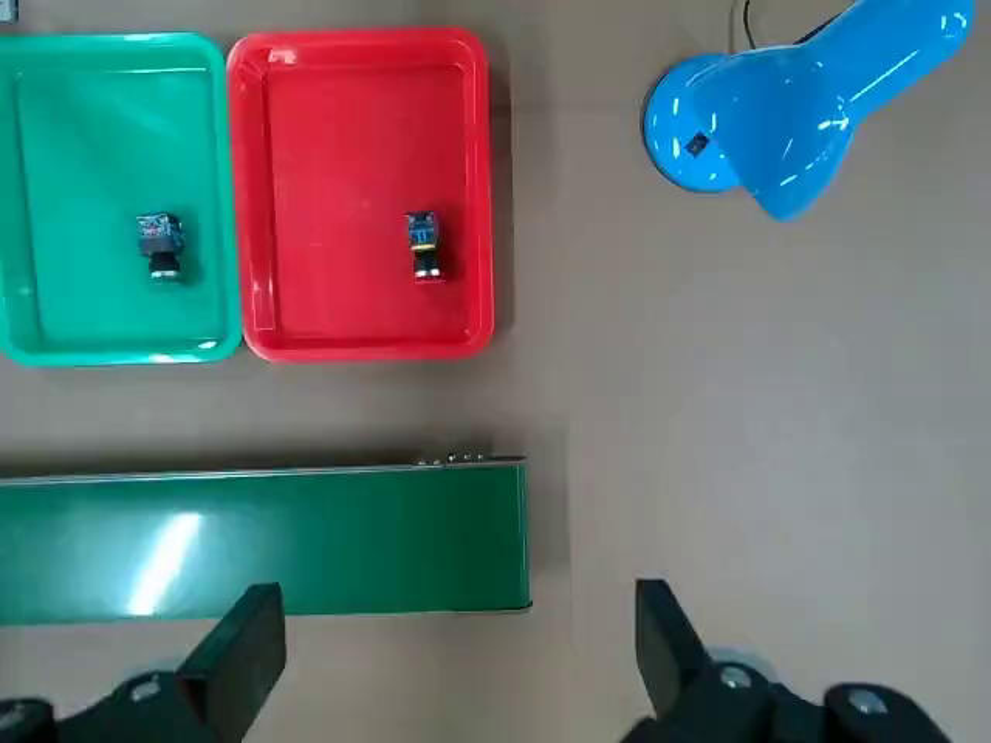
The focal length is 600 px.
### teleop here, will the red tray at (360, 124) fit between the pads at 60 centimeters open?
A) Yes
B) No
A

### What's the as-the-crow-flies distance from the red tray at (360, 124) to the green tray at (115, 135)?
A) 48.0 centimeters
B) 26.2 centimeters
B

### Depth estimate for the red tray at (360, 124), please.
A) 63.1 centimeters
B) 113.5 centimeters
C) 204.3 centimeters
D) 35.1 centimeters
A

